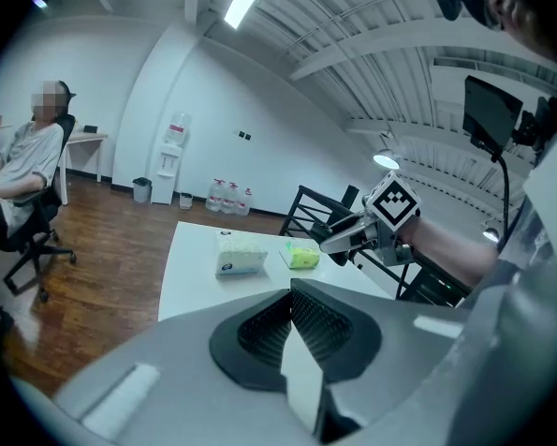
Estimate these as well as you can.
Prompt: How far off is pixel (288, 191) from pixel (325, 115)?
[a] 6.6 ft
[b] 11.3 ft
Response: [a]

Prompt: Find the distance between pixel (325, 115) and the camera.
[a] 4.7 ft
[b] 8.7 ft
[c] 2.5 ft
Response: [b]

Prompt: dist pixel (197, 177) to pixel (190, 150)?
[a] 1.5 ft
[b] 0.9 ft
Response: [a]

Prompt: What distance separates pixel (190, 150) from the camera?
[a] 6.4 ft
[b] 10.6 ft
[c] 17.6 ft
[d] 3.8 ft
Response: [a]

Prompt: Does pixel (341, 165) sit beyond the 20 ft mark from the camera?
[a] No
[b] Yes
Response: [a]

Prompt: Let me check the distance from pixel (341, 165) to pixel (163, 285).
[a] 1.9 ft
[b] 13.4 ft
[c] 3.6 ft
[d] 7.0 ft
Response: [b]

